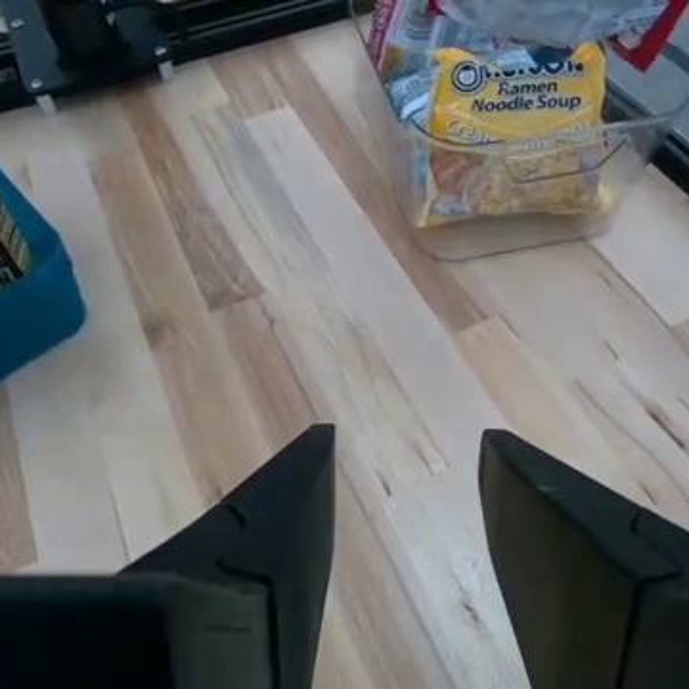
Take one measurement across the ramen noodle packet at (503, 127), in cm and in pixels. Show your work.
Physical size ≈ 10.0 cm
Edge pixels: (498, 55), (511, 214)
Size in the image = sqrt((511 - 498)^2 + (214 - 55)^2) = 160 px
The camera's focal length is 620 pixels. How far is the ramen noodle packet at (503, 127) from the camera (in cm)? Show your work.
Distance = focal length * physical size / size in the image = 620 * 10.0 / 160 = 38.8 cm
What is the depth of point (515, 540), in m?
0.088
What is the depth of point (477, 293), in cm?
41.6
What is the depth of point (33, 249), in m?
0.374
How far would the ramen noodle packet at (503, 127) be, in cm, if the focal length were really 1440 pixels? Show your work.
Distance = focal length * physical size / size in the image = 1440 * 10.0 / 160 = 90.0 cm
